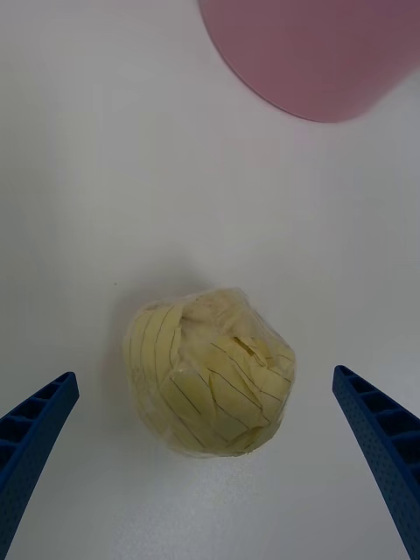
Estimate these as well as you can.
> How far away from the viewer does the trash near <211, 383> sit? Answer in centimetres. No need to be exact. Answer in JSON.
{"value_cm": 11}
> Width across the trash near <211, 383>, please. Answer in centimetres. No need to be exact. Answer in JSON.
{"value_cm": 6}
